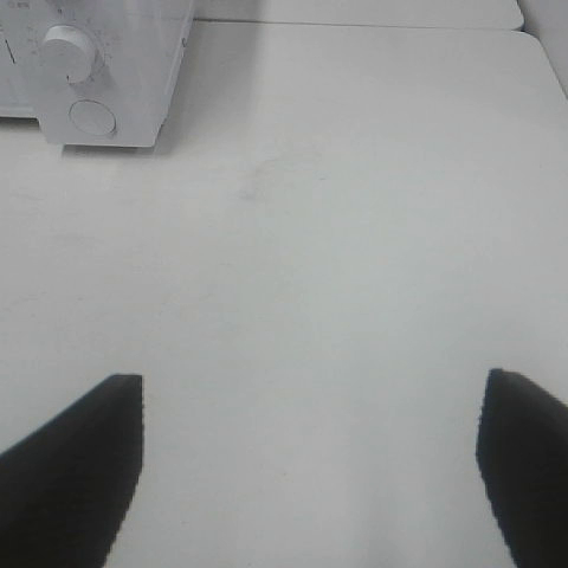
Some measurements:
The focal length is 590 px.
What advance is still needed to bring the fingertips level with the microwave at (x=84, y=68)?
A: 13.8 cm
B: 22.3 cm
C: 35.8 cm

C

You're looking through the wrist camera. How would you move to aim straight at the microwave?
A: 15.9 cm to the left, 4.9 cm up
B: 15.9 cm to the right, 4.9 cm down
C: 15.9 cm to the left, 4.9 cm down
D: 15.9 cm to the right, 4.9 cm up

A

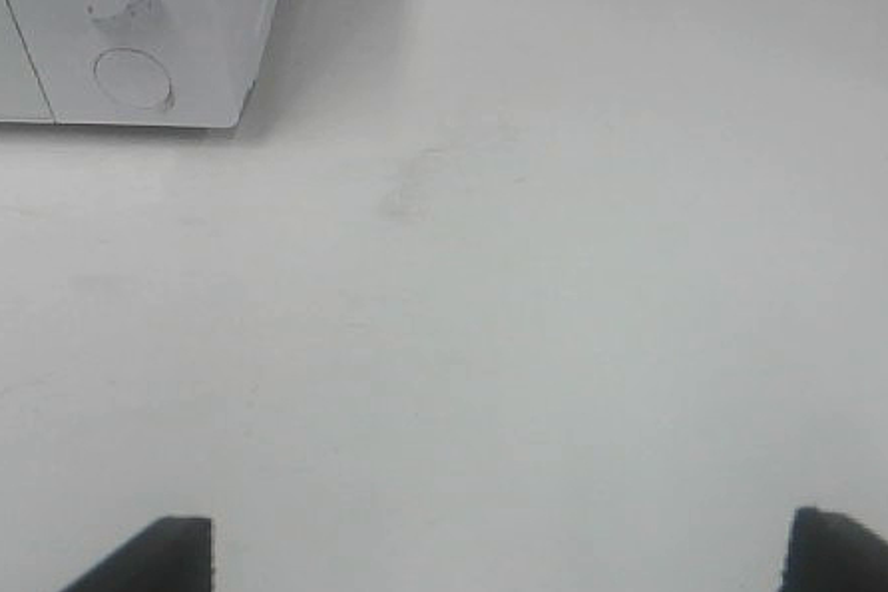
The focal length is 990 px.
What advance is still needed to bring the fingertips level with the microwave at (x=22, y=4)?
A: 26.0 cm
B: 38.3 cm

B

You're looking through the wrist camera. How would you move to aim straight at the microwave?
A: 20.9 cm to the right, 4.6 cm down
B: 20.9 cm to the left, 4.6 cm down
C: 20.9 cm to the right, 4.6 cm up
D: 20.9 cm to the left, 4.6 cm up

D

